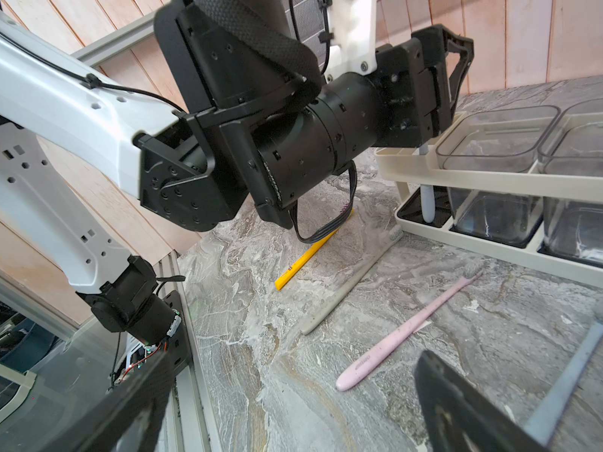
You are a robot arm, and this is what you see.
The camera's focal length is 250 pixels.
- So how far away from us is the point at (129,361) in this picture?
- 0.421 metres
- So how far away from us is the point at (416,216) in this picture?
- 0.348 metres
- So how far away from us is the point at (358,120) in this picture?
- 0.178 metres
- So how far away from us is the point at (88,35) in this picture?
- 0.524 metres
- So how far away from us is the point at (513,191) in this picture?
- 0.216 metres
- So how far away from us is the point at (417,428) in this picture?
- 0.203 metres
